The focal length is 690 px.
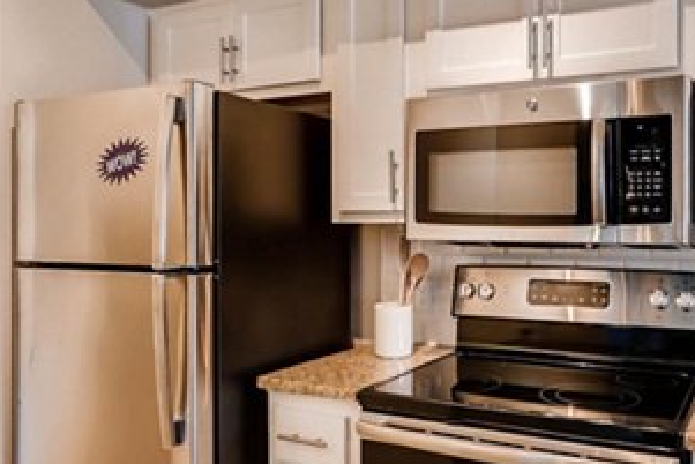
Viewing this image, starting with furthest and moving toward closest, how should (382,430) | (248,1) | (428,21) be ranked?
(248,1), (428,21), (382,430)

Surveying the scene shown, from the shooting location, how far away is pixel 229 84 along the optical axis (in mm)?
2380

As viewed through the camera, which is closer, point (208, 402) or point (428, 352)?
point (208, 402)

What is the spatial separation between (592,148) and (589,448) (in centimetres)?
69

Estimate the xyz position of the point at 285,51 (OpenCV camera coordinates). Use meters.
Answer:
(-0.19, -0.59, 2.26)

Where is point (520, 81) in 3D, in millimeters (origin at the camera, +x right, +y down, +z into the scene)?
(478, -412, 1821)

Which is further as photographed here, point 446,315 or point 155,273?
point 446,315

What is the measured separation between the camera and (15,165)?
2.19m

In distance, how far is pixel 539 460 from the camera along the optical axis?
4.69 ft

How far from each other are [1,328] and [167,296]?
0.68 metres

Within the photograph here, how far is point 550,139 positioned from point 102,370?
1345 millimetres

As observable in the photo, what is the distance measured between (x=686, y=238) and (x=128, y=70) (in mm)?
1964

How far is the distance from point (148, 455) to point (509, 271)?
1.11 meters

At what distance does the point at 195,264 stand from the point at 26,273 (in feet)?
2.01

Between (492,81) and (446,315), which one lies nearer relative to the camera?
(492,81)

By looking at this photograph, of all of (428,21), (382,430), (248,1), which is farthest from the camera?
(248,1)

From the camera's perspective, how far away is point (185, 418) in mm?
1850

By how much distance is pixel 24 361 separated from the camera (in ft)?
7.11

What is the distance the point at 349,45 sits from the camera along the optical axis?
2129 millimetres

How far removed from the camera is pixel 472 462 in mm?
1533

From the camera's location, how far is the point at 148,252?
188 cm

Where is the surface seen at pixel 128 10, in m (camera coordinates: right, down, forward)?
(-0.77, -0.80, 2.55)

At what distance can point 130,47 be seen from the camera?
2.57 metres
